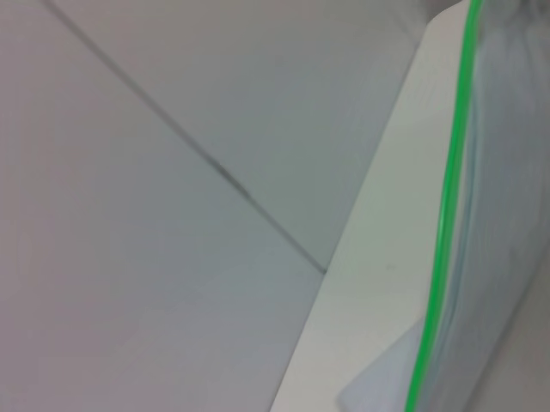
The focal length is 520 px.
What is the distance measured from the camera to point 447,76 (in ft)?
1.94

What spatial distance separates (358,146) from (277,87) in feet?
0.41

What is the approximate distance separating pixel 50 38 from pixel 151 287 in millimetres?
188

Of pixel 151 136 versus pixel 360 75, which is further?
pixel 360 75

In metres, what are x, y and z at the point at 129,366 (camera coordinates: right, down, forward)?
(-0.097, 0.110, 0.366)

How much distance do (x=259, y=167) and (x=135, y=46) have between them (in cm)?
14.7

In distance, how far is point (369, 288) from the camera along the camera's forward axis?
45.8 cm

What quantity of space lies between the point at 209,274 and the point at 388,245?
0.17 m

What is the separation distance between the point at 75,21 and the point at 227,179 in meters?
0.17

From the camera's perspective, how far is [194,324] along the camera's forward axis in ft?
1.33

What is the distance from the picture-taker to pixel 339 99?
1.850 feet

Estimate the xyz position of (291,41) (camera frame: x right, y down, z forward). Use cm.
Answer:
(2.2, -16.7, 52.6)

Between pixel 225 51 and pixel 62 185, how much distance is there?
0.20m

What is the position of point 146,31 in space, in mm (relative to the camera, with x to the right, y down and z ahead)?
(-97, -140, 418)

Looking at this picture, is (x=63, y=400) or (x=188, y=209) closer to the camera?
(x=63, y=400)

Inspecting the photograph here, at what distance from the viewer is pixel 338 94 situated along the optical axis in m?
0.56

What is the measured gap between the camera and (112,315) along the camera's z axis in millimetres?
363

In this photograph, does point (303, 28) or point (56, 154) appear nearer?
point (56, 154)

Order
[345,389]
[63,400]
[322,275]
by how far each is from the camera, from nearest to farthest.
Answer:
[63,400], [345,389], [322,275]

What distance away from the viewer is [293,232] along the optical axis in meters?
0.49

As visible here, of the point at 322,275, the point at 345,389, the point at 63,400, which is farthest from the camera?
the point at 322,275

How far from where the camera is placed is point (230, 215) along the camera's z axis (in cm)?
44.6

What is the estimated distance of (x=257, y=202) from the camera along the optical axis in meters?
0.47
